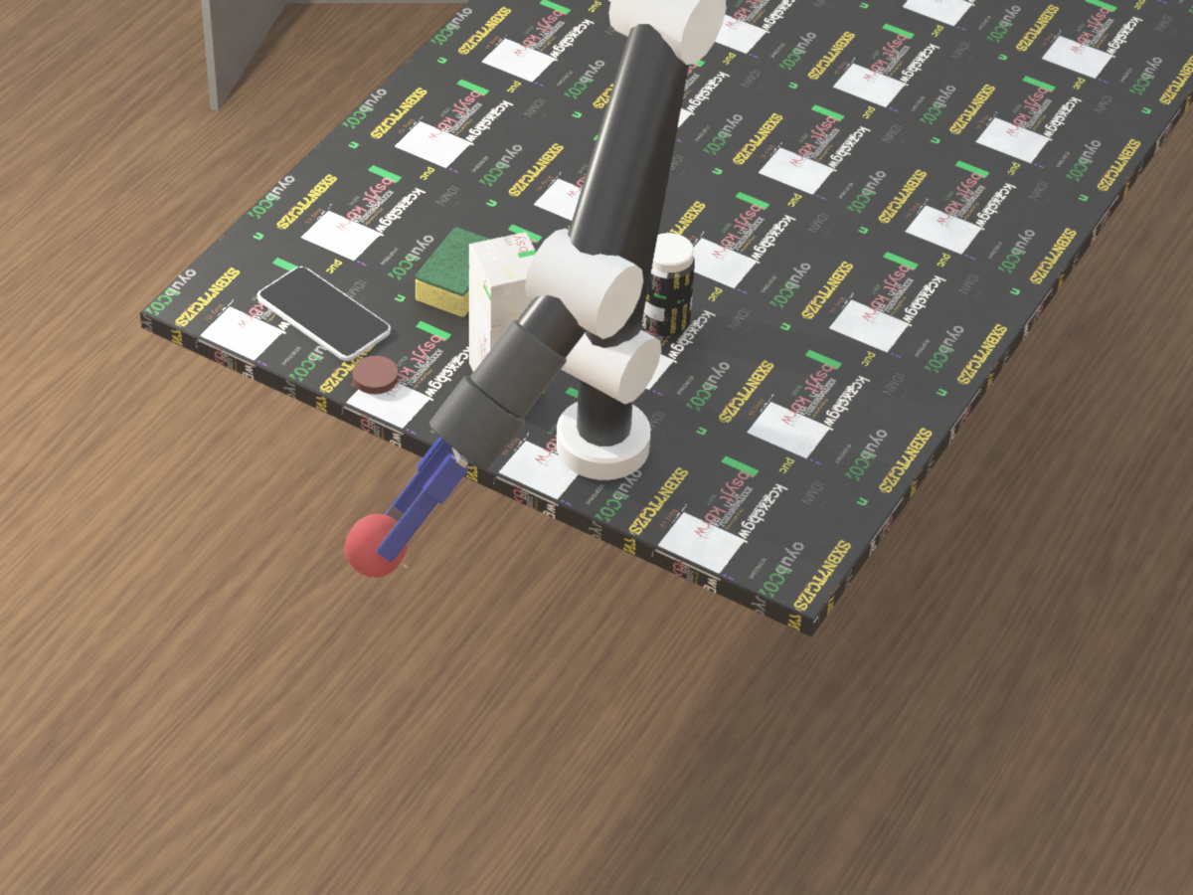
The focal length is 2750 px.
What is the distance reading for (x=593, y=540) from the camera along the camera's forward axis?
155.04 inches

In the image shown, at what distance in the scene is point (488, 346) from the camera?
3126 mm

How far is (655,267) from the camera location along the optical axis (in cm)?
320.4

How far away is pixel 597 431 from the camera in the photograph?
308.4cm

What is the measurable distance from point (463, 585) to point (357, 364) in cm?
72.6

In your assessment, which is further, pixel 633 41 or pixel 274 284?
pixel 274 284

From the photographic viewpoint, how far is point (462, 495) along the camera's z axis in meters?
3.990

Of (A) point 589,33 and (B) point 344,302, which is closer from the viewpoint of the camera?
(B) point 344,302

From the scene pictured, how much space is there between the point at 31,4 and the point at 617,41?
1500 millimetres

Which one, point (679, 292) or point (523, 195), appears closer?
point (679, 292)

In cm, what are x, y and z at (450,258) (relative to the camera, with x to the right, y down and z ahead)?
(-17.5, -22.8, 330.4)

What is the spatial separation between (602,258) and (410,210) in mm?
743

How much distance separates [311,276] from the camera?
10.890 feet

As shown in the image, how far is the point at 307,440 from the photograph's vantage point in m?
4.057

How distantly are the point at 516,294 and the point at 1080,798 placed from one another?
1.125 metres

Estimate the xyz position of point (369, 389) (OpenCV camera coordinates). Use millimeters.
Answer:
(-263, -67, 3189)

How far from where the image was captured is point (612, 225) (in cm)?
273.5
